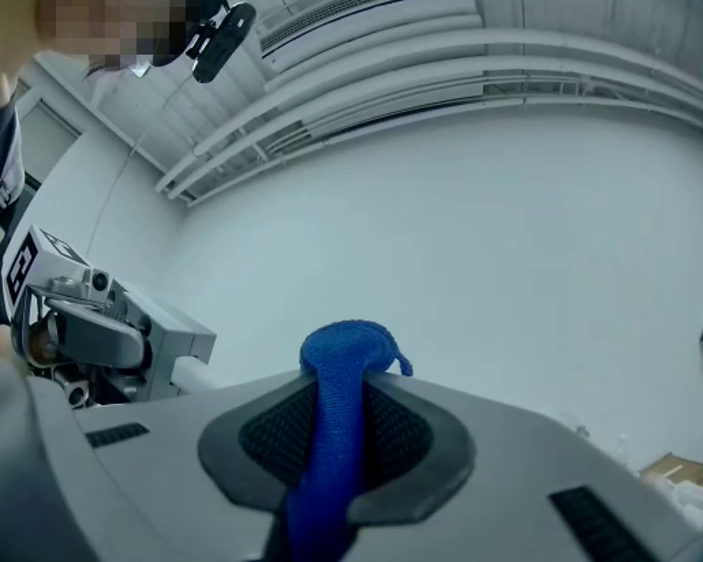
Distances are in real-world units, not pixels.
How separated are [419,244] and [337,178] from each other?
705mm

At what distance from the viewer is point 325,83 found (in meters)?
0.94

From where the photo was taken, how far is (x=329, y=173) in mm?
1223

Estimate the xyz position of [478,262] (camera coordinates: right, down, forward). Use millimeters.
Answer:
(478, -65, 705)

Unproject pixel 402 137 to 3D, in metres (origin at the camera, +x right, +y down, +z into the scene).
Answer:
(0.329, -0.912, 1.119)

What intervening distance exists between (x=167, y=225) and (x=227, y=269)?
146.4 cm

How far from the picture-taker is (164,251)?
5.769ft

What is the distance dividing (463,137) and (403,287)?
3.184 feet

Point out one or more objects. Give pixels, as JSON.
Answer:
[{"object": "cloth", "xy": [336, 397]}]

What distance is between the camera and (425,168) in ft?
3.16

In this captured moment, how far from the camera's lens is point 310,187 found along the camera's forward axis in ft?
4.06

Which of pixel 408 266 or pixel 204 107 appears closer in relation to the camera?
pixel 408 266

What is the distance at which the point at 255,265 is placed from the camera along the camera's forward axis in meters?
1.15

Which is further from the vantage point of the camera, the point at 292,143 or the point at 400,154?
the point at 292,143

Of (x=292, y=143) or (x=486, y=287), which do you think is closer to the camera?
(x=486, y=287)

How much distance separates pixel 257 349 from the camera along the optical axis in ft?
3.03

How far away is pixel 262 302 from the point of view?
1.02m

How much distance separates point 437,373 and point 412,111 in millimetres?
1496
